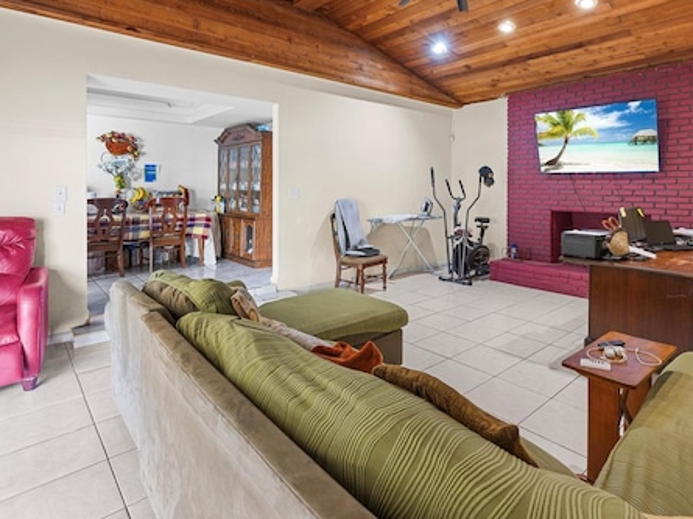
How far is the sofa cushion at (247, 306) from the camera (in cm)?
179.6
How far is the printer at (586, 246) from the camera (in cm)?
304.3
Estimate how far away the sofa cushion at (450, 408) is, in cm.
92.4
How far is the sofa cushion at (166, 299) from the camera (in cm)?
182.7
